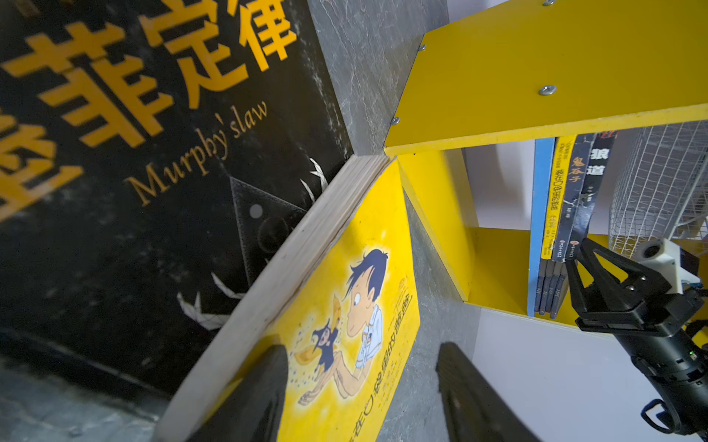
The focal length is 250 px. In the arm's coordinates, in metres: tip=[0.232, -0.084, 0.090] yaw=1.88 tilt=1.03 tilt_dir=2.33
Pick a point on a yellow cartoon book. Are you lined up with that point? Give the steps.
Yellow cartoon book: pixel (345, 305)
Where the gripper would land if lowered vertically: (302, 338)
Offset right in the picture ≈ 0.031 m
Offset up in the picture ≈ 0.003 m
Picture right, in the arm's axes = (cos(yaw), sin(yaw)) = (cos(1.88), sin(1.88)) = (-0.304, 0.953)
Picture up, in the arm's axes = (-sin(yaw), cos(yaw)) = (-0.953, -0.304)
Move = offset right × picture right + offset up × picture up = 0.031 × (-0.304, 0.953) + 0.003 × (-0.953, -0.304) = (-0.012, 0.029) m
Goal = tip + move = (0.232, -0.084) + (-0.012, 0.029) = (0.220, -0.055) m
Distance to move = √((-0.012)² + 0.029²) = 0.031 m
Lined up (within 0.02 m)? 0.031 ≥ 0.02, so no
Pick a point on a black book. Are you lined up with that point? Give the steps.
Black book: pixel (154, 154)
Where the gripper would land if lowered vertically: (302, 338)
Offset right in the picture ≈ -0.042 m
Offset up in the picture ≈ 0.071 m
Picture right, in the arm's axes = (cos(yaw), sin(yaw)) = (cos(1.88), sin(1.88)) = (-0.304, 0.953)
Picture up, in the arm's axes = (-sin(yaw), cos(yaw)) = (-0.953, -0.304)
Move = offset right × picture right + offset up × picture up = -0.042 × (-0.304, 0.953) + 0.071 × (-0.953, -0.304) = (-0.055, -0.062) m
Goal = tip + move = (0.232, -0.084) + (-0.055, -0.062) = (0.177, -0.146) m
Distance to move = √((-0.055)² + (-0.062)²) = 0.083 m
Lined up (within 0.02 m)? 0.083 ≥ 0.02, so no
